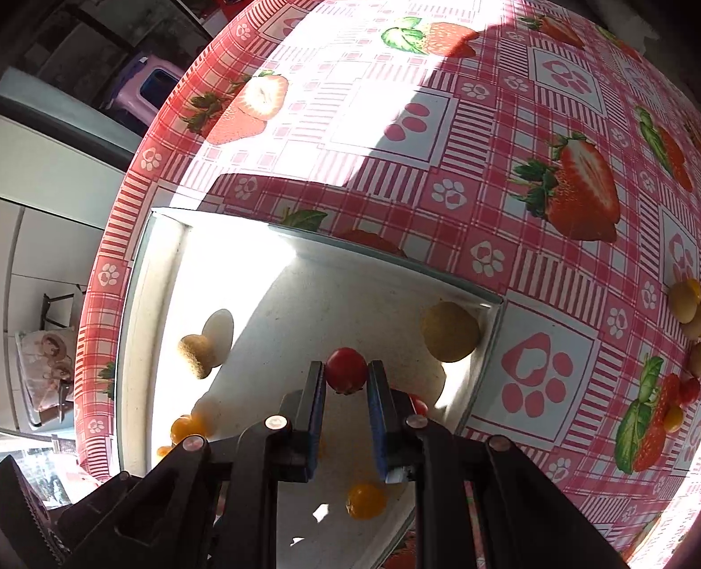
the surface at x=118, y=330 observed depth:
0.165 meters
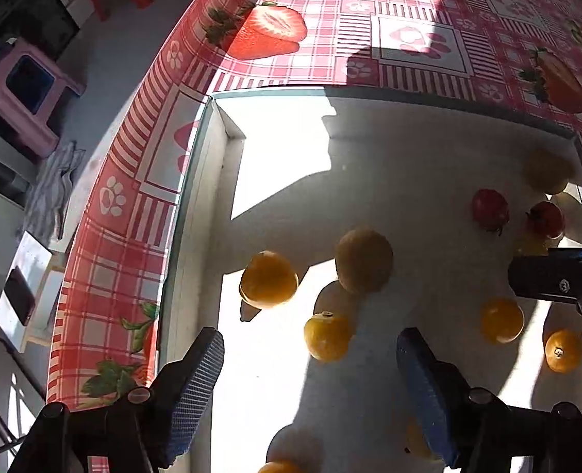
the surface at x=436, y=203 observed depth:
0.150 meters
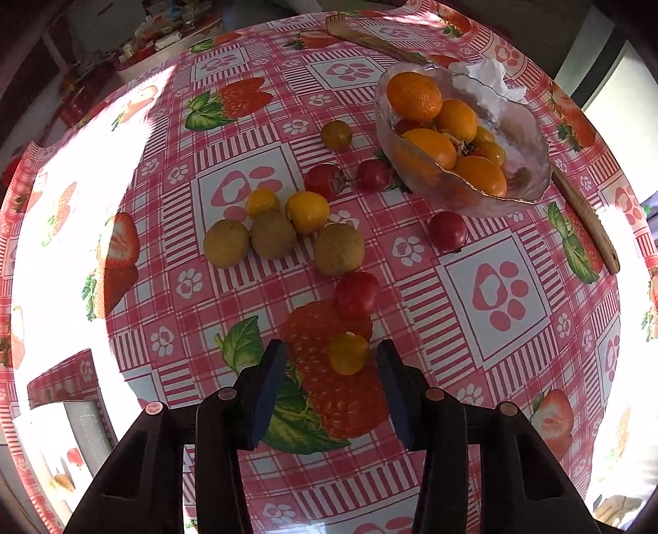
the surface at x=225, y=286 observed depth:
0.136 meters
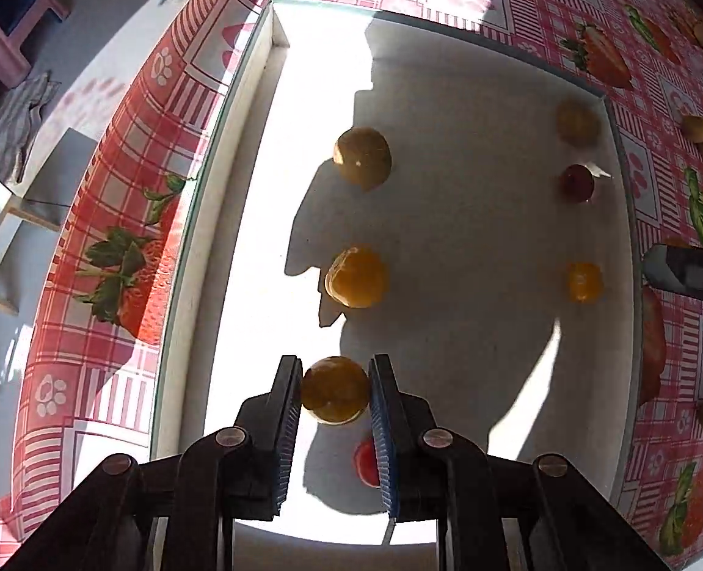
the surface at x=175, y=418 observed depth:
0.137 meters
